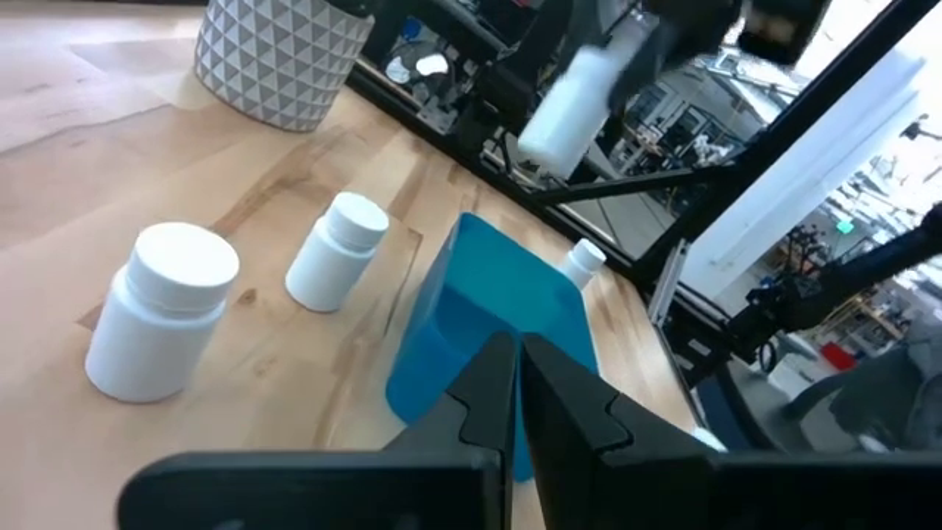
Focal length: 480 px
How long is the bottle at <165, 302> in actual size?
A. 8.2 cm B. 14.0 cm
A.
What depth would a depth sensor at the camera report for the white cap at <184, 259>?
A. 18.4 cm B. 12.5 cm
A.
